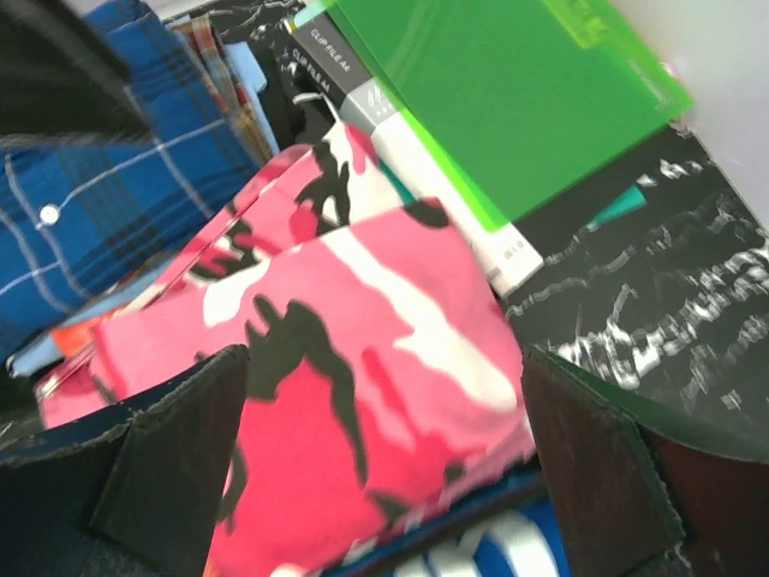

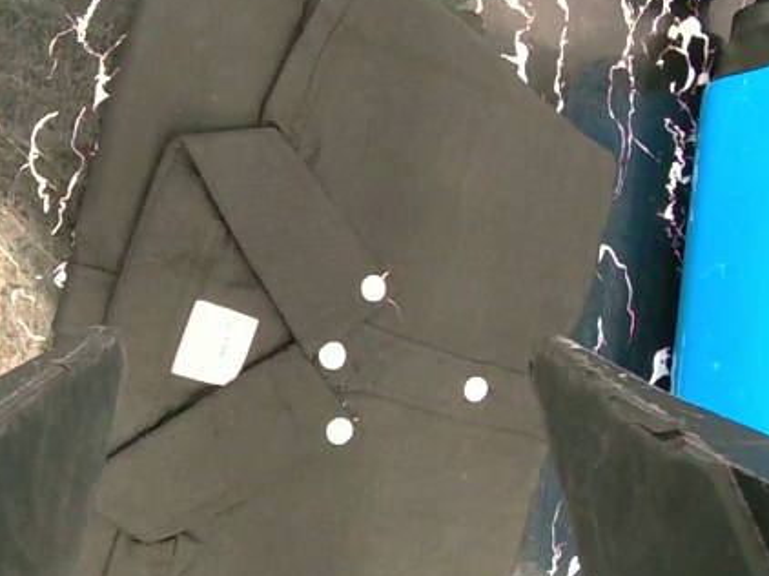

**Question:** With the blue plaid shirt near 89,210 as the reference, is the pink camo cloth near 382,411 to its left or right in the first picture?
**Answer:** right

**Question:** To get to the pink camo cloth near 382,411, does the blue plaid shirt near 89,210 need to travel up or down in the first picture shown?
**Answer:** down

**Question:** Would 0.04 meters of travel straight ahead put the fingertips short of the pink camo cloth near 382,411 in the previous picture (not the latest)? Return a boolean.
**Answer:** True

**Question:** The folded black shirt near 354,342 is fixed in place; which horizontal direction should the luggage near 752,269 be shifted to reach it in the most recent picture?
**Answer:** left

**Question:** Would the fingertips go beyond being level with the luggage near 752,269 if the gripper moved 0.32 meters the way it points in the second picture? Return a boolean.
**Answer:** True

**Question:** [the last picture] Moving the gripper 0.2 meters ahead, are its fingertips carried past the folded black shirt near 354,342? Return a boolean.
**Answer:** True

